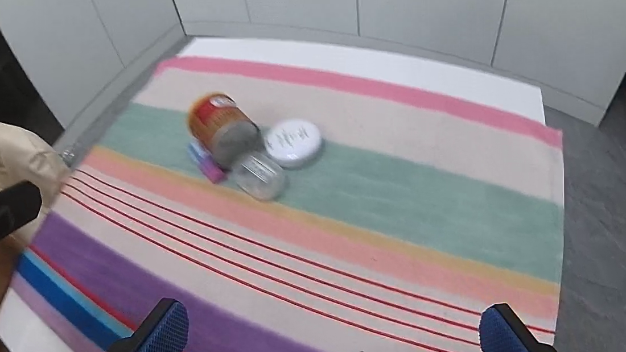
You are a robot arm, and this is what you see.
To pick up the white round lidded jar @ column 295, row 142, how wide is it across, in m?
0.056 meters

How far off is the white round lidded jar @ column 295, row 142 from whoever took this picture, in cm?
33.8 centimeters

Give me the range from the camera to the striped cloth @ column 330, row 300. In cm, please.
26.6 centimeters

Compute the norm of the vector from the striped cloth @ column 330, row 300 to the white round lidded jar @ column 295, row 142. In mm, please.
157 millimeters

